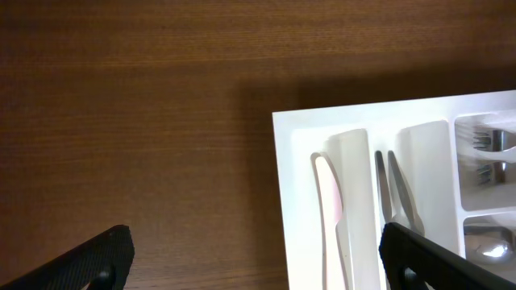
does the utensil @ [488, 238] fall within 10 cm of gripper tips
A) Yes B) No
B

